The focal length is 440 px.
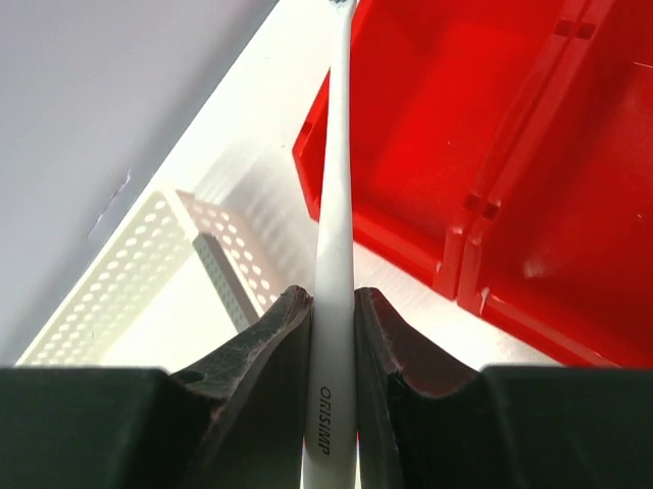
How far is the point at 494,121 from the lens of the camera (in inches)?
11.17

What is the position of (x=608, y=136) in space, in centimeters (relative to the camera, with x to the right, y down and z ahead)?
(16.0, -6.2, 24.3)

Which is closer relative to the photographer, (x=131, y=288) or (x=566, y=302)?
(x=566, y=302)

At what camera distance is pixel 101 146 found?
42.8cm

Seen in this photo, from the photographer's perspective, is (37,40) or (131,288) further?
(131,288)

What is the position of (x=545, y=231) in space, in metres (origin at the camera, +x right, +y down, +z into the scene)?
(0.131, -0.008, 0.258)

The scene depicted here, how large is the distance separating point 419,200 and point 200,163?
232 millimetres

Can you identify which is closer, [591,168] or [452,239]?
[452,239]

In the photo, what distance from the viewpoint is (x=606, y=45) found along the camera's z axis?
0.658ft

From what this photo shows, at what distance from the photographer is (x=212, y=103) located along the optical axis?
43.0 cm

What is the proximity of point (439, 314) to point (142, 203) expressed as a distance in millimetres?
236

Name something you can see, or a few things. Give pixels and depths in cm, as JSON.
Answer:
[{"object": "white toothbrush", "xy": [335, 153], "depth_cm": 14.5}, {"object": "red bins", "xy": [646, 153], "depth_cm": 23.5}]

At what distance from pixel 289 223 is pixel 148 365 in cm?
21.6

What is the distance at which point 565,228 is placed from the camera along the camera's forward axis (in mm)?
254

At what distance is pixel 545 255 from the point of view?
0.26 meters

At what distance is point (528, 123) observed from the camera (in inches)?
7.85

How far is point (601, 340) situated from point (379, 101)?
194 millimetres

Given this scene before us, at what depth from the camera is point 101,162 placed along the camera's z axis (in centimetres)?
44.3
